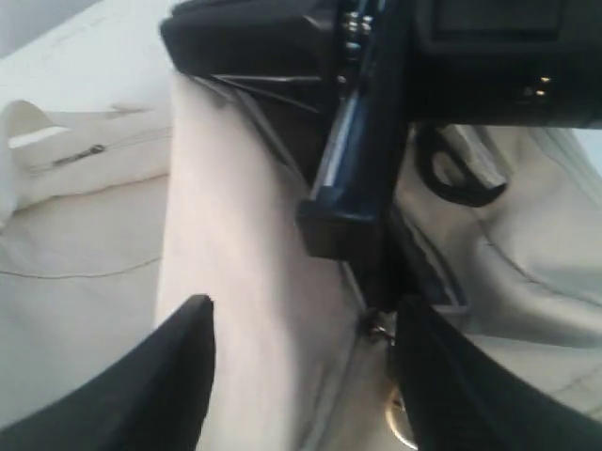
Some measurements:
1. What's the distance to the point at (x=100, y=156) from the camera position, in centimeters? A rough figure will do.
Close to 34 cm.
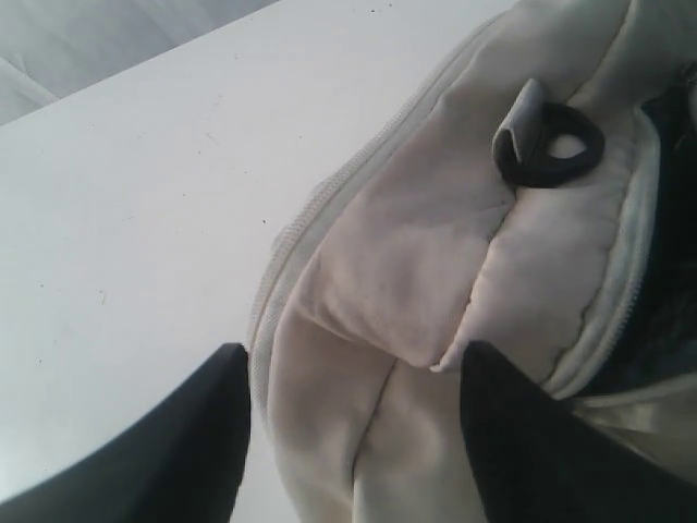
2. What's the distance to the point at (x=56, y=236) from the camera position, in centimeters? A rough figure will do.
Close to 52 cm.
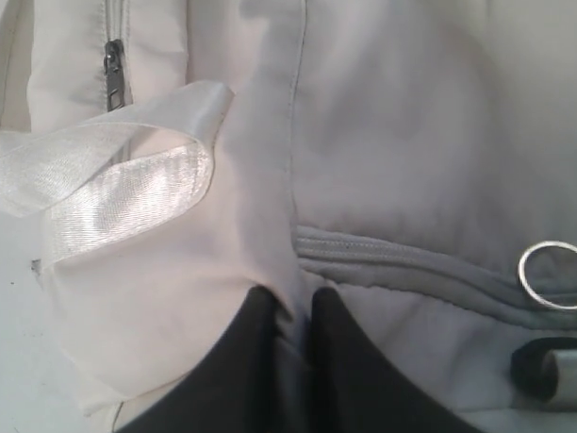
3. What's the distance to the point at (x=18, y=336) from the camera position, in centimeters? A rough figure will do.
Close to 28 cm.
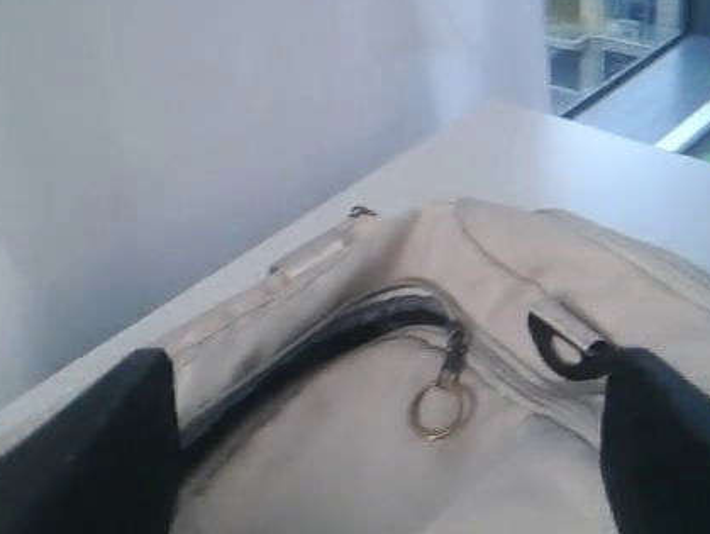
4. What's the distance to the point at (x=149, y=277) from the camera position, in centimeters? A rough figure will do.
Close to 73 cm.
